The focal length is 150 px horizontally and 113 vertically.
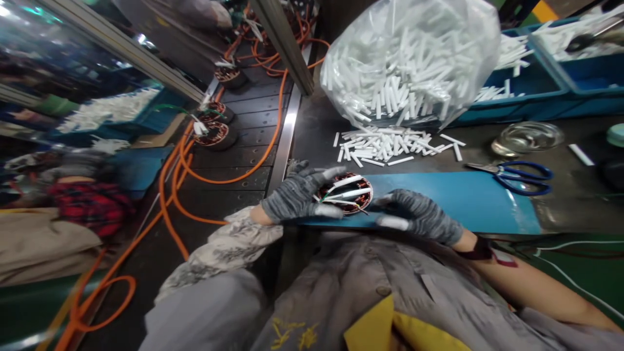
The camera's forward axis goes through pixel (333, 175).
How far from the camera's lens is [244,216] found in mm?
252

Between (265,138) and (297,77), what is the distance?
0.901 ft

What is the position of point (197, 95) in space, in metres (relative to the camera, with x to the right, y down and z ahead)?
(-0.607, -0.474, 0.679)

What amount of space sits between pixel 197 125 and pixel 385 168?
0.592 meters

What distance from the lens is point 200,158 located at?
1.866 feet

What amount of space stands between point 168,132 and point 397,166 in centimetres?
91.8

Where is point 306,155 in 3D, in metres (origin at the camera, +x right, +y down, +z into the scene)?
(-0.081, -0.082, 0.452)

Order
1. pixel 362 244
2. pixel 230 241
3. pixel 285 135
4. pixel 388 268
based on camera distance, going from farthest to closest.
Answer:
pixel 285 135 → pixel 362 244 → pixel 388 268 → pixel 230 241

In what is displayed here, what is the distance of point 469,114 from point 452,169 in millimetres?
166

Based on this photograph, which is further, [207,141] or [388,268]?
[207,141]

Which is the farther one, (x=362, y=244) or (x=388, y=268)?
(x=362, y=244)

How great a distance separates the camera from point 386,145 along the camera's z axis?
1.221 ft

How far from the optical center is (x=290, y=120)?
52.1 cm

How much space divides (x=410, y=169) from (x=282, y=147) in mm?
381

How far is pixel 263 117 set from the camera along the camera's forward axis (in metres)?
0.572

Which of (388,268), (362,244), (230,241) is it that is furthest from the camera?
(362,244)

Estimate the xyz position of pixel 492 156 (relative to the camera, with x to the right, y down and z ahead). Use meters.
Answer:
(0.362, -0.058, 0.348)

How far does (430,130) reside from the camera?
39.0 centimetres

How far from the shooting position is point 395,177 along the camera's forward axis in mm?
363

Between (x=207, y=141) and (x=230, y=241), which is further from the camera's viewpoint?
(x=207, y=141)

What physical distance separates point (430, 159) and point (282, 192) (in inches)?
13.80

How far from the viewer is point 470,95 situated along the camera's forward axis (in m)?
0.276

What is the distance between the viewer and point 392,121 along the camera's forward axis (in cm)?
35.0
